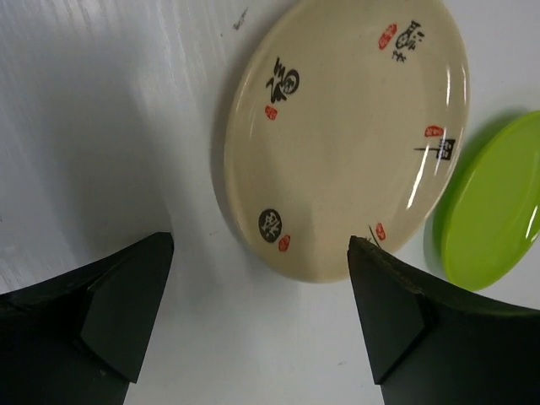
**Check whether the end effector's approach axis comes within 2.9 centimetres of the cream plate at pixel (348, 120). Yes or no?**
no

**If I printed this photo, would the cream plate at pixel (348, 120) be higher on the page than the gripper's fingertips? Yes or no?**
yes

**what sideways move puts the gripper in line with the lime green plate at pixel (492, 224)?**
right by 19.9 centimetres

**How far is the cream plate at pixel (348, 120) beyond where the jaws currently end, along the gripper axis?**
6.5 centimetres

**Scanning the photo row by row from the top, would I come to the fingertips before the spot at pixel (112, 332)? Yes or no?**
yes

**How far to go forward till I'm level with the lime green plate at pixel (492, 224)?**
8.9 centimetres

